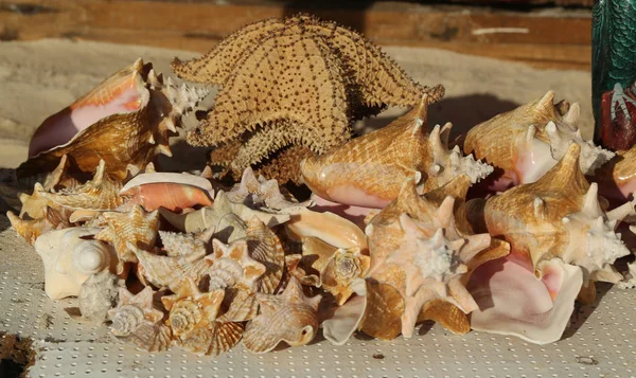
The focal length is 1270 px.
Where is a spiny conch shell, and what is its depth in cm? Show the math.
Location: (389, 163)
Opposite edges: (304, 180), (491, 167)
Size in the image = sqrt((491 - 304)^2 + (180 - 167)^2) = 187 px
True size ≈ 18.6 cm
Distance = focal length * true size / size in the image = 1270 * 18.6 / 187 = 126.3 cm
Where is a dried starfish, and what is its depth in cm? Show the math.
Location: (294, 87)
Opposite edges: (177, 74), (442, 87)
Size in the image = sqrt((442 - 177)^2 + (87 - 74)^2) = 265 px
True size ≈ 27.9 cm
Distance = focal length * true size / size in the image = 1270 * 27.9 / 265 = 133.7 cm
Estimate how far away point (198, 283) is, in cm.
115.4
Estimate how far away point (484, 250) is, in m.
1.18
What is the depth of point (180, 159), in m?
1.60
